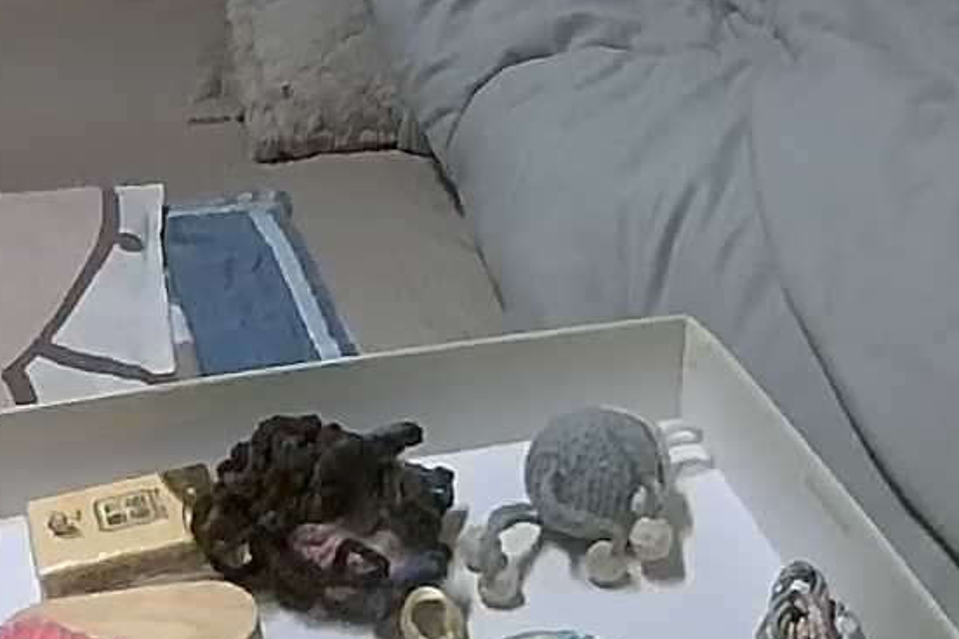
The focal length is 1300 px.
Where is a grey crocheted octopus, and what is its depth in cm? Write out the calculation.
Position in the image: (600, 466)
Endpoints: (482, 521), (672, 481)
Apparent span = √((672 − 482)² + (521 − 481)²) = 194 px
True span ≈ 7.2 cm
Depth = focal length × true span ÷ apparent span = 1300 × 7.2 ÷ 194 = 48.2 cm
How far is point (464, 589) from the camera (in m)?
0.471
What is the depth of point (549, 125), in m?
0.699
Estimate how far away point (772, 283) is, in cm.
52.7
